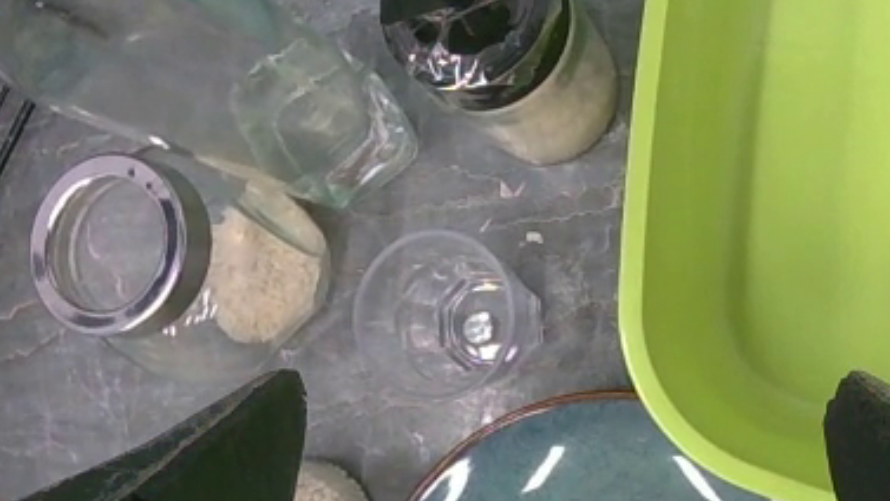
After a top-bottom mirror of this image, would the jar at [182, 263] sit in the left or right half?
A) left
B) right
A

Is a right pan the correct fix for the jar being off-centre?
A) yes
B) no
B

